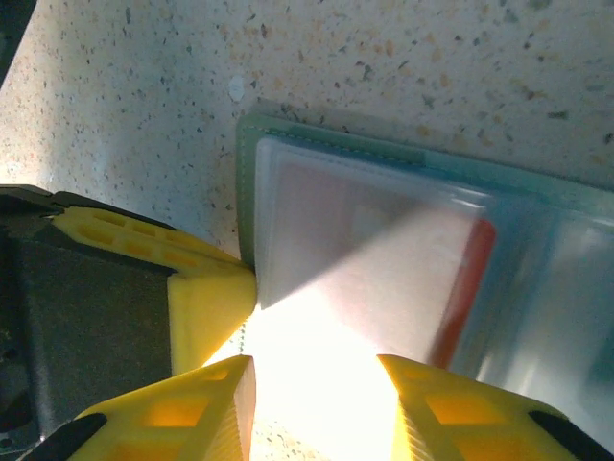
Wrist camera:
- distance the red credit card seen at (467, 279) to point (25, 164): 11.5 inches.
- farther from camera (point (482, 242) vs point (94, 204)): Point (94, 204).
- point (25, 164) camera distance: 10.0 inches.
